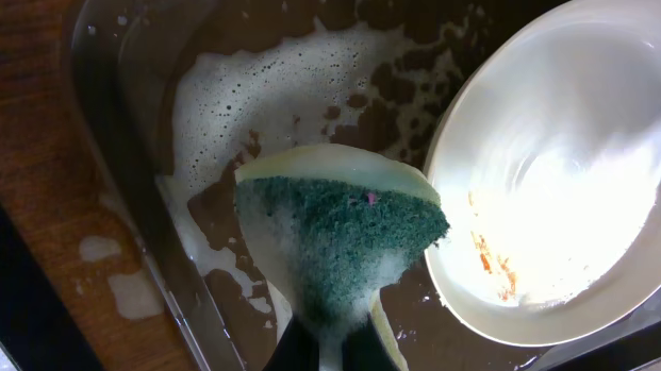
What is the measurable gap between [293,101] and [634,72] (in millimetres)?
186

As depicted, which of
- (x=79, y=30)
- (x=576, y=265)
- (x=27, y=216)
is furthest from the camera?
(x=576, y=265)

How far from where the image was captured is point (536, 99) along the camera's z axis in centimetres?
17.8

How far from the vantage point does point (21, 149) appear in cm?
14.1

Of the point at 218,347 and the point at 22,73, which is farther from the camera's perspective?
the point at 218,347

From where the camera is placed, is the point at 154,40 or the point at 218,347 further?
the point at 218,347

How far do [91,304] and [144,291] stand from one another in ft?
0.08

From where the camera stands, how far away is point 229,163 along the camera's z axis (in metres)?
0.16

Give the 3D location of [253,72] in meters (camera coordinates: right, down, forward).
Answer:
(-0.033, -0.048, 0.148)

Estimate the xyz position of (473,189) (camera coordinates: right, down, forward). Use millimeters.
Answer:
(77, 2, 186)

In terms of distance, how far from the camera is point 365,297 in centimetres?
7.8

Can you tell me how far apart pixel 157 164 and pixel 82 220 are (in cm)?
4.2

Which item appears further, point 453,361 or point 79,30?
point 453,361

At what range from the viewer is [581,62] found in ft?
0.58

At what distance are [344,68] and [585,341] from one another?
0.25 meters

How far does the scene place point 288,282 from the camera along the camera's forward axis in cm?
8.0

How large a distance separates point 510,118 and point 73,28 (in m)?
0.19

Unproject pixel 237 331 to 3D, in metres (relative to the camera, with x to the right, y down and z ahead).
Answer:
(-0.049, 0.077, 0.181)

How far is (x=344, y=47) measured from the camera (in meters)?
0.15

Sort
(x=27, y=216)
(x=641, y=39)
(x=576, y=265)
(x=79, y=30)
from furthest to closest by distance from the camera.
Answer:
1. (x=576, y=265)
2. (x=641, y=39)
3. (x=27, y=216)
4. (x=79, y=30)

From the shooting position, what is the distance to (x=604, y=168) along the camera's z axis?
20.0 centimetres

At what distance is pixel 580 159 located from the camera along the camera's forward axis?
0.20 m

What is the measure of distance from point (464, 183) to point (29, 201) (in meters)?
0.20
